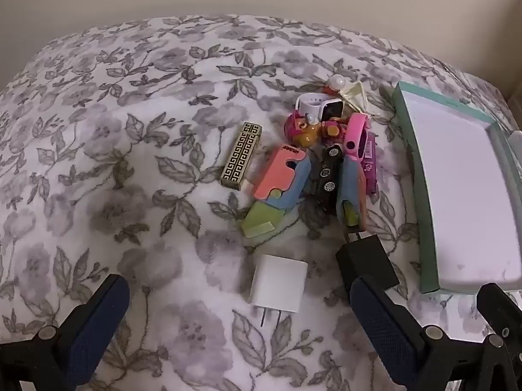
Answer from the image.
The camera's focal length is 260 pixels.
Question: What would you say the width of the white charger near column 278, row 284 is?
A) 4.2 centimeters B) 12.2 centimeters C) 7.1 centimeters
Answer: A

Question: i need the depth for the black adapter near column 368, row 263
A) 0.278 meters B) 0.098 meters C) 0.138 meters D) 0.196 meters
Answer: D

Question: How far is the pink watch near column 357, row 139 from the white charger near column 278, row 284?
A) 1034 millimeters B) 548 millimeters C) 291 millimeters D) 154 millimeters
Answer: D

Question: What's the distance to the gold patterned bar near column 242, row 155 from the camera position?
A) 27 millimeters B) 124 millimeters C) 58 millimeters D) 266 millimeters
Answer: D

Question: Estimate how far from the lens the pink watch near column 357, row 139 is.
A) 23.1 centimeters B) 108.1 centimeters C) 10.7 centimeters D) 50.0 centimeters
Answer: A

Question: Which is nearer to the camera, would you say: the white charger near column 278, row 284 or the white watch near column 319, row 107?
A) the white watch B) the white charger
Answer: B

